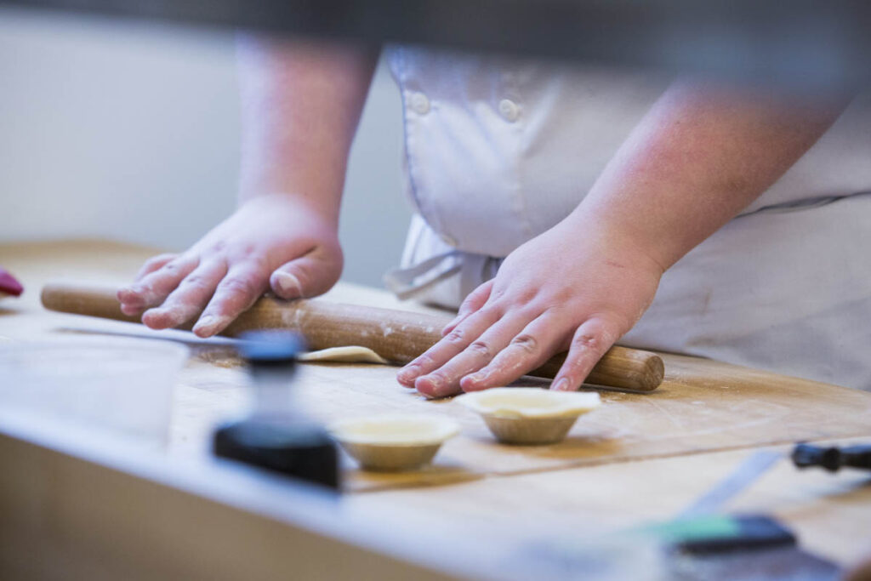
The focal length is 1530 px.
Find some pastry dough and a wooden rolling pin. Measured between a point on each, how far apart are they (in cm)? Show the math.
Pastry dough: pixel (344, 356), depth ~ 116.4 cm
Wooden rolling pin: pixel (360, 331), depth ~ 119.5 cm
Offset in the image plane ~ 2.1 cm
Depth offset = 119.5 - 116.4 = 3.1 cm
Distance = sqrt(offset in the image plane**2 + depth offset**2) = sqrt(2.1**2 + 3.1**2) = 3.7 cm
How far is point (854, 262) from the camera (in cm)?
126.6
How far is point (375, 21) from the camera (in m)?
0.641
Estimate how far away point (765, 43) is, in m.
0.600
